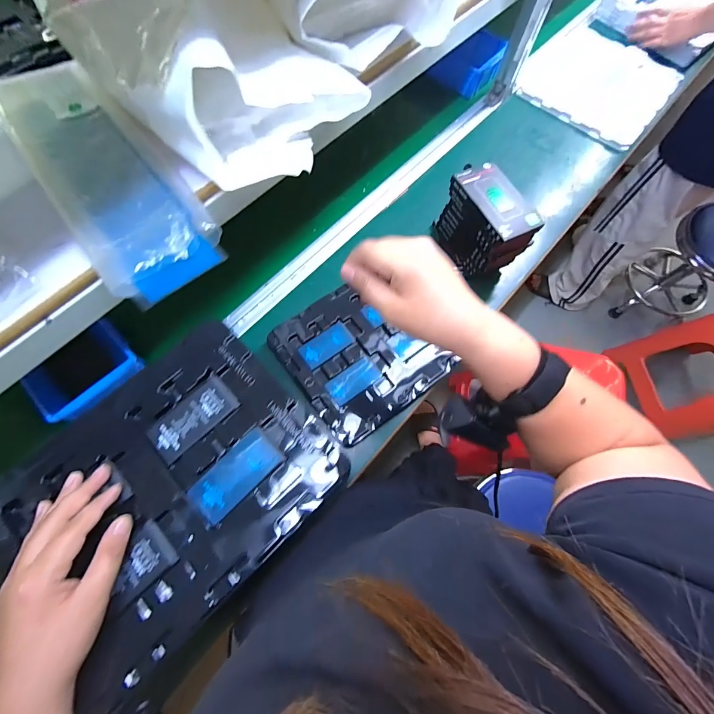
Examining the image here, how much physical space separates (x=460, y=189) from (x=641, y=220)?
2.960 ft

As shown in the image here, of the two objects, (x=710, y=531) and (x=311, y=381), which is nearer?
(x=710, y=531)

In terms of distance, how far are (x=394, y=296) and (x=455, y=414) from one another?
0.378 feet

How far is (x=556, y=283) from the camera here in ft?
4.767

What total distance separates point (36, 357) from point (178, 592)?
28.0 cm

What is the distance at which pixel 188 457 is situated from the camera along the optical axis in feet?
1.078

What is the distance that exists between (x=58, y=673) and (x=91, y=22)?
563 millimetres

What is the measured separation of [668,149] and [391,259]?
3.733 feet

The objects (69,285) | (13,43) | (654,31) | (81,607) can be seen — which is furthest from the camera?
(654,31)

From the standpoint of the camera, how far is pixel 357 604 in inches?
7.55

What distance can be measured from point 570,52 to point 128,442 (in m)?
1.385

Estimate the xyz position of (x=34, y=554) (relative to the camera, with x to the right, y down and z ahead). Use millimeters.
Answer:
(-242, 149, 256)

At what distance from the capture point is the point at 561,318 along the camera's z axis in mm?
1508

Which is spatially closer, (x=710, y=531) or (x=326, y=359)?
(x=710, y=531)

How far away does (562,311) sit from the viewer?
1.497 m

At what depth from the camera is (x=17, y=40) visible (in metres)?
0.533

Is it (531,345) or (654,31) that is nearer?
(531,345)

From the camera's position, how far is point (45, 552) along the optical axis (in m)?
0.255

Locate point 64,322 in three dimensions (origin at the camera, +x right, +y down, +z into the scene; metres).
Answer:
(-0.308, -0.036, 0.358)

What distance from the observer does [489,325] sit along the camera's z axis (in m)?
0.260

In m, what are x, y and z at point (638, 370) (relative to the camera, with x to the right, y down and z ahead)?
(1.053, 0.050, 1.272)

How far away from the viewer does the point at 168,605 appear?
11.32 inches

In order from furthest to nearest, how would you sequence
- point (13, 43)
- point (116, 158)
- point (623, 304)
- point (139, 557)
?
1. point (623, 304)
2. point (13, 43)
3. point (116, 158)
4. point (139, 557)
